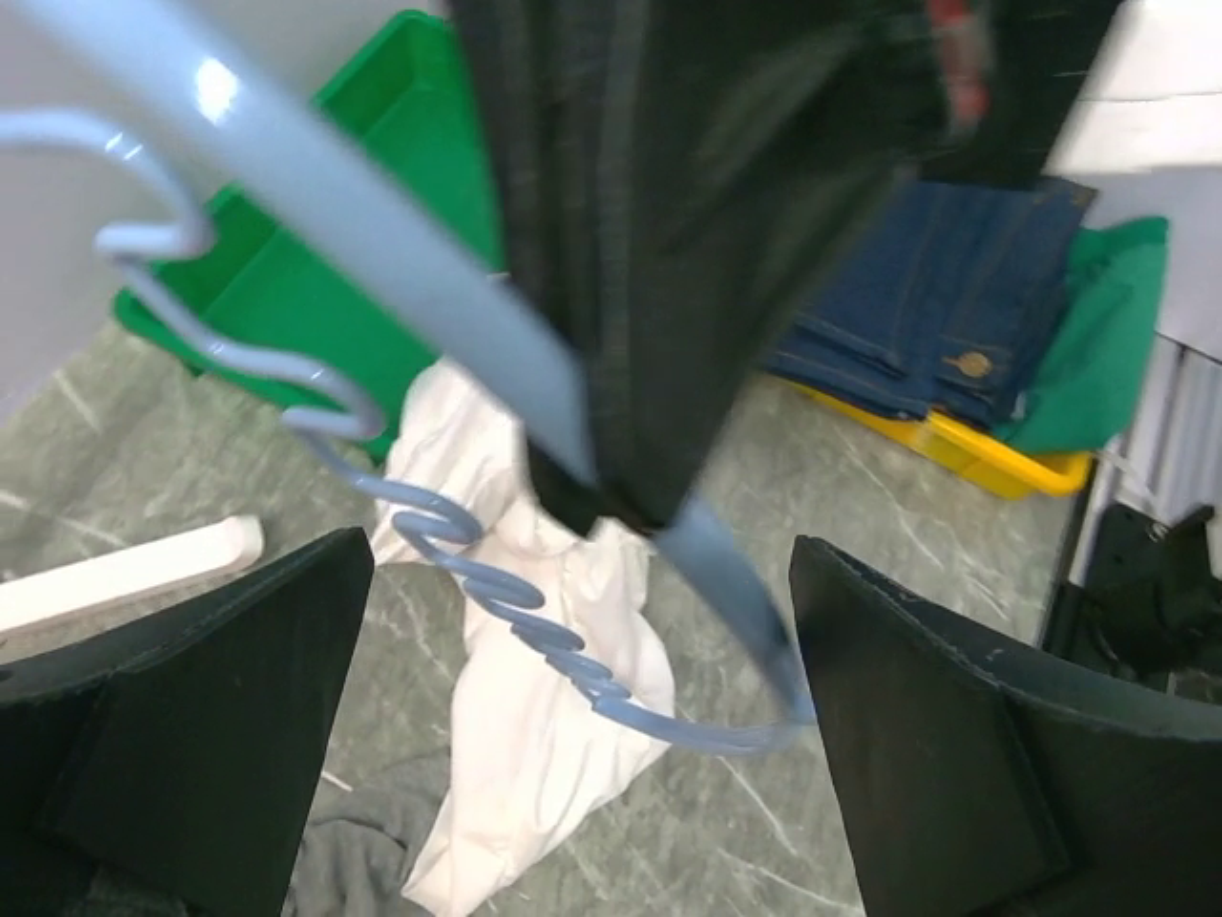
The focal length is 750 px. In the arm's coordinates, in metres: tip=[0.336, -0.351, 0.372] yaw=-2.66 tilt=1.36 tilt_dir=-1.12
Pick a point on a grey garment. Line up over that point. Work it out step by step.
Grey garment: at (363, 839)
Spot straight below the gripper: (578, 551)
Error right in the image ≈ -0.096 m
Error up in the image ≈ -0.052 m
Image right, in the arm's axes = (cos(yaw), sin(yaw)) = (cos(-2.66), sin(-2.66)) = (-0.886, -0.463)
Image up, in the arm's axes = (-sin(yaw), cos(yaw)) = (0.463, -0.886)
Move = error right × image right + error up × image up = -0.096 × (-0.886, -0.463) + (-0.052) × (0.463, -0.886) = (0.061, 0.091) m
New position = tip + move = (0.336, -0.351) + (0.061, 0.091) = (0.397, -0.260) m
Distance to move = √(0.061² + 0.091²) = 0.110 m
Already lined up (within 0.02 m)? 0.110 ≥ 0.02, so no
